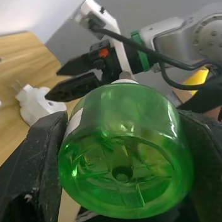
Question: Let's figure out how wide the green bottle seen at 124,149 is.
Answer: 3.9 cm

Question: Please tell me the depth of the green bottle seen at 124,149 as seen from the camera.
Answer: 7.5 cm

